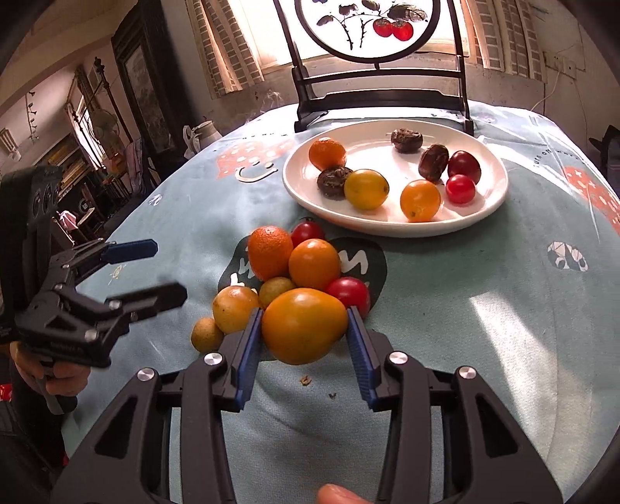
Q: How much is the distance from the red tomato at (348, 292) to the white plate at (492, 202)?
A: 0.143 m
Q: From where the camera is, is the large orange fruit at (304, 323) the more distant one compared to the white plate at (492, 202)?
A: No
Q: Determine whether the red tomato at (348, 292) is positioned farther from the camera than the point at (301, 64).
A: No
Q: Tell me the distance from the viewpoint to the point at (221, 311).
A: 0.150 m
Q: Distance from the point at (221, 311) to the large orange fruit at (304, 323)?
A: 0.076 m
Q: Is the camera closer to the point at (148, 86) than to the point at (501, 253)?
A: No
